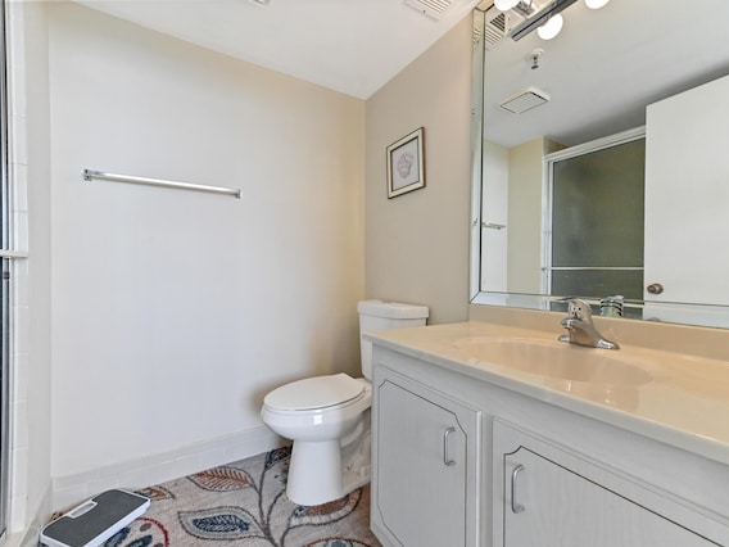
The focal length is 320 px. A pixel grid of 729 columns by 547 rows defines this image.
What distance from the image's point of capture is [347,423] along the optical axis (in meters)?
1.35

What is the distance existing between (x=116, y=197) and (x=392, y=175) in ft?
4.44

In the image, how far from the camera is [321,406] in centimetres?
130

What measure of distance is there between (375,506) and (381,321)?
0.77 m

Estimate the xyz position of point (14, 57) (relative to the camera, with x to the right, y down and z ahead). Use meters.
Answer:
(-1.10, -0.68, 0.99)

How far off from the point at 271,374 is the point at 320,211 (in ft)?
3.24

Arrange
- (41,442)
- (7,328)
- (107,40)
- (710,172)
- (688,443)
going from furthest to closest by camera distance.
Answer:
(107,40) → (41,442) → (7,328) → (710,172) → (688,443)

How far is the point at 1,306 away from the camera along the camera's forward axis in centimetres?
97

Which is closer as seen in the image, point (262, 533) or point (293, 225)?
point (262, 533)

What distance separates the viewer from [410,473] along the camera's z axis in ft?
3.13

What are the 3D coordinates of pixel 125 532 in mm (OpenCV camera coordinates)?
(-899, 970, 1191)

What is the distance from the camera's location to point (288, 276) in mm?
1851

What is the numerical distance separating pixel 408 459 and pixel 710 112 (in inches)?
47.7

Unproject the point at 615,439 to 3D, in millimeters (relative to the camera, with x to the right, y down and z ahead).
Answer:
(403, 267, 530)

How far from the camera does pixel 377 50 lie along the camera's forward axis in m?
1.65

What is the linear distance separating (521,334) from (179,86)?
1.87m

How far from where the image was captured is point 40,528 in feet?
3.75

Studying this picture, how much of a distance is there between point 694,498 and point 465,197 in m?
1.18

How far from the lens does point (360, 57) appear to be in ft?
5.57

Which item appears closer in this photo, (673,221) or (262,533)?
(673,221)

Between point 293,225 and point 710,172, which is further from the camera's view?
point 293,225

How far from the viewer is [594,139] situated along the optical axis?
1.06 metres

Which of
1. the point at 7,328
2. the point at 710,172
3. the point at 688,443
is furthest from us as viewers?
the point at 7,328
